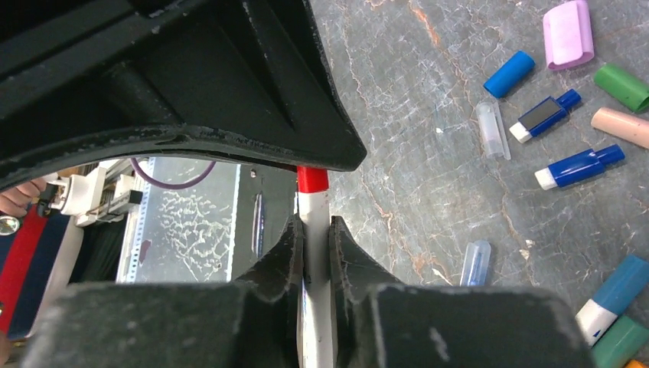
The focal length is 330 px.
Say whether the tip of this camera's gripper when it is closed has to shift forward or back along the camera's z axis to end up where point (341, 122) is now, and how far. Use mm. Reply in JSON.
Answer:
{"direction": "back", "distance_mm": 18}

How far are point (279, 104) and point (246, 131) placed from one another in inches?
0.63

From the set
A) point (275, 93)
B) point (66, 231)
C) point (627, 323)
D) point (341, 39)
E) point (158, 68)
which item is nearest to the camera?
point (158, 68)

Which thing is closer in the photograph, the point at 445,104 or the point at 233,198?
the point at 445,104

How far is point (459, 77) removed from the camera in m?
0.263

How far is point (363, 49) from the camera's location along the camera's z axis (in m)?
0.345

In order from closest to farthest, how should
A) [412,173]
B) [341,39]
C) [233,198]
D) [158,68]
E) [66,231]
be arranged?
[158,68] → [412,173] → [341,39] → [233,198] → [66,231]

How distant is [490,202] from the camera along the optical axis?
22.6cm

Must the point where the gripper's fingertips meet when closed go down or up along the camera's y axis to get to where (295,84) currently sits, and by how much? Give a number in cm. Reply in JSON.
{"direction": "up", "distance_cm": 5.1}

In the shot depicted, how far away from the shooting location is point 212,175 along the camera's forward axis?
0.512m

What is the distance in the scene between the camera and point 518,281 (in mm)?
205

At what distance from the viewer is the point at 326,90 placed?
0.124 meters

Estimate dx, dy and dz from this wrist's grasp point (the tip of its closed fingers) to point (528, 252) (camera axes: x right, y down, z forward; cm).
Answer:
(13.0, 2.5, 5.5)

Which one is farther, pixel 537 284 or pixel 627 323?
pixel 537 284

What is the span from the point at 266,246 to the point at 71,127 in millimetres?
327

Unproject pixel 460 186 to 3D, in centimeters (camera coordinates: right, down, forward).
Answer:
(10.1, 0.1, 24.3)

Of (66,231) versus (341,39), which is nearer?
(341,39)

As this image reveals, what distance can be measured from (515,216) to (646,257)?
0.063m

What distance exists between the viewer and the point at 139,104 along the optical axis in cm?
7.6

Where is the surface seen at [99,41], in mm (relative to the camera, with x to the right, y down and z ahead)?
(-46, -30, 68)

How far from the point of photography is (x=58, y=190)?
88.0cm

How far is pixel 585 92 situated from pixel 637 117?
0.033 metres

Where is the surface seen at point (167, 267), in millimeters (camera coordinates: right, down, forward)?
(-259, 138, 551)

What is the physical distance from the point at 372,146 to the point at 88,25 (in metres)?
0.261

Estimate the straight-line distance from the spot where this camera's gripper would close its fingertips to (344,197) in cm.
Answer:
17.3

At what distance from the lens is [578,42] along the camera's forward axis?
0.196 m

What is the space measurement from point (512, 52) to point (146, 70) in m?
0.249
